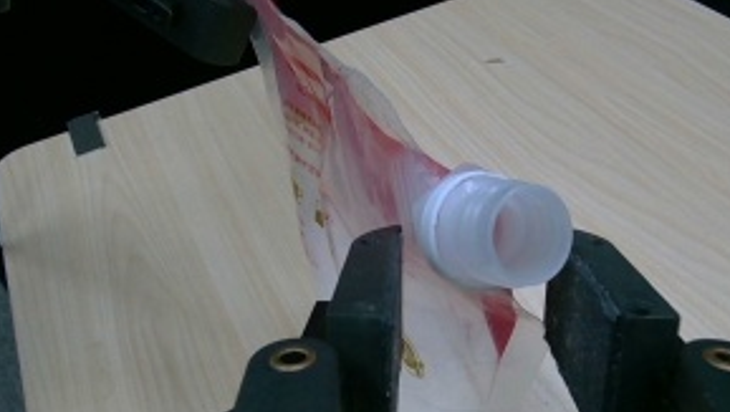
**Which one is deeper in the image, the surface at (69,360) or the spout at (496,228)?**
The surface at (69,360) is the more distant one.

